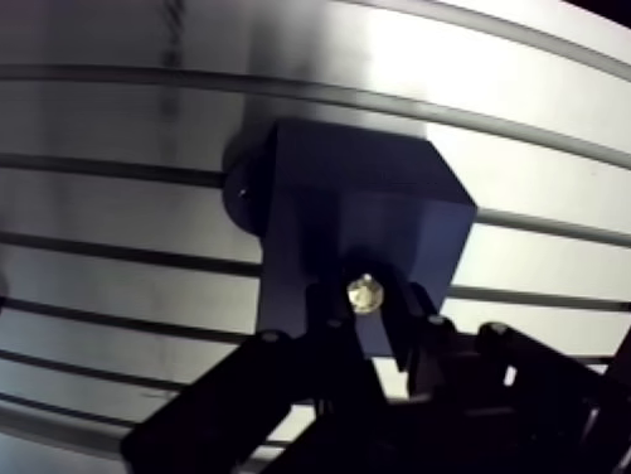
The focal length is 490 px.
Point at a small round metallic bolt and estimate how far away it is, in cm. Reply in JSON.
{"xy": [364, 290], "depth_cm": 17.2}
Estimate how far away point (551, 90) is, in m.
0.21
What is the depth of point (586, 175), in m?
0.23
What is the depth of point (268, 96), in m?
0.22
